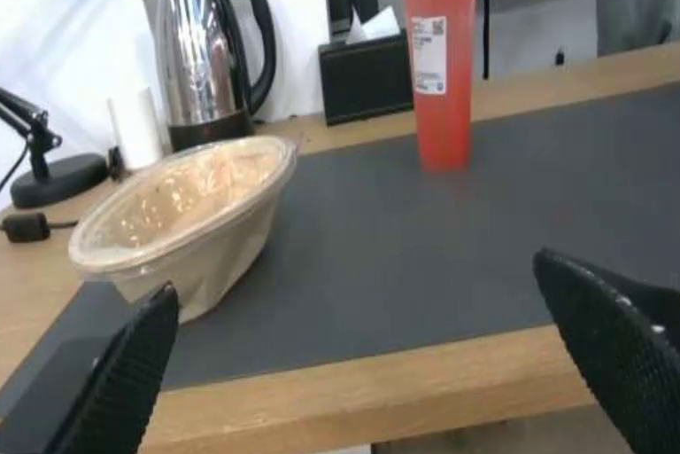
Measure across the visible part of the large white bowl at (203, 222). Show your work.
True size ≈ 12.3 cm
Opposite edges: (145, 170), (250, 264)
Apparent size = √((250 - 145)² + (264 - 170)²) = 141 px
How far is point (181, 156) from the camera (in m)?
0.425
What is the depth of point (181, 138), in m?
0.736
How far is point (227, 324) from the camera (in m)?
0.322
